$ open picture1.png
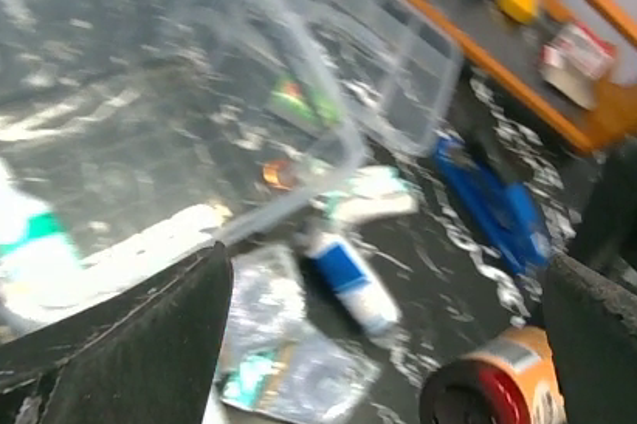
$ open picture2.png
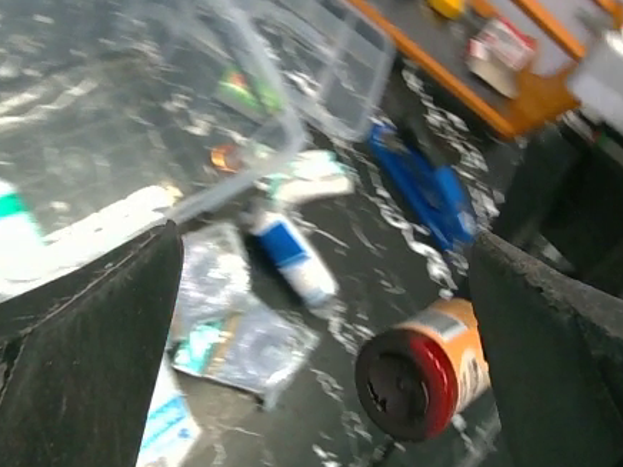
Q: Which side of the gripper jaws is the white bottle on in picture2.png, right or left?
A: Left
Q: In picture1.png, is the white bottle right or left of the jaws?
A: Left
